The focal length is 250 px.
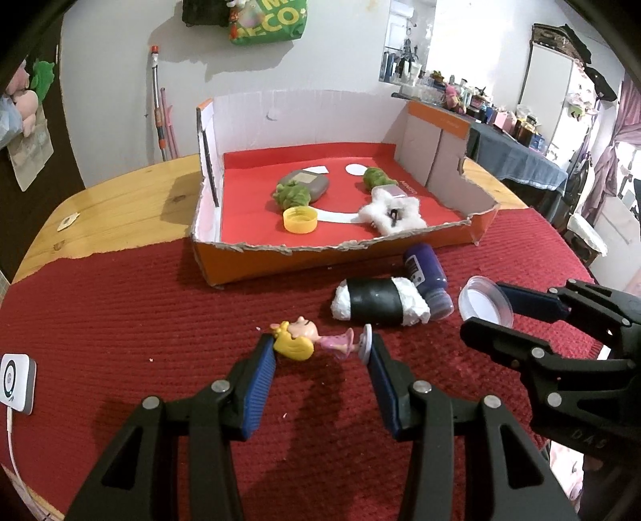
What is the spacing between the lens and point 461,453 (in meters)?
0.104

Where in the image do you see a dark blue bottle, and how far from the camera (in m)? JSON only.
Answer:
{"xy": [427, 281], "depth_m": 0.164}

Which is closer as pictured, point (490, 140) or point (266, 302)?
point (266, 302)

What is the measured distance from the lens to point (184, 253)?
193 millimetres

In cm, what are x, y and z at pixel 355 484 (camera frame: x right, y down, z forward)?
(1.8, 11.0, 9.6)

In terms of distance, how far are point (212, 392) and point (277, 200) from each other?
192mm

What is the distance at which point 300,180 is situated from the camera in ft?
0.799

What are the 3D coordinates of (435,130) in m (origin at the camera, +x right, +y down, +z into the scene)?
(0.146, -0.190, 0.251)

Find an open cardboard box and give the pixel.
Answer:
(332, 260)

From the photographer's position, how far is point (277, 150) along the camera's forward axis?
0.958ft

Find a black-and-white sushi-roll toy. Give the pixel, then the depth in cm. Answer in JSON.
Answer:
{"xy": [380, 304], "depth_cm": 15.1}

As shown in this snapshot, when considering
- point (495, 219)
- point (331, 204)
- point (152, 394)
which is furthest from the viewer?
point (495, 219)

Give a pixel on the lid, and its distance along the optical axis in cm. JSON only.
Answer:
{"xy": [484, 304], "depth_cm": 12.7}

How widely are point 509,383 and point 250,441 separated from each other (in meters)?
0.181

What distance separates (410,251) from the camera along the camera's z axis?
180 mm

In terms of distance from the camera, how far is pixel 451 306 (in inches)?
6.08

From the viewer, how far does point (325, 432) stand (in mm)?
115

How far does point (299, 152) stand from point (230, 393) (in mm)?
313

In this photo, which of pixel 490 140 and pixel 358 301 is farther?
pixel 490 140

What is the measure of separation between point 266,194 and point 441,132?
230 millimetres

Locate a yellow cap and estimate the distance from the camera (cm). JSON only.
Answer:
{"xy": [300, 220], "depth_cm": 21.4}

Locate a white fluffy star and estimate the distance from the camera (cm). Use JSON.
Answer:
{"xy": [391, 211], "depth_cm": 22.8}

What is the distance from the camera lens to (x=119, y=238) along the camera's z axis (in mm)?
209
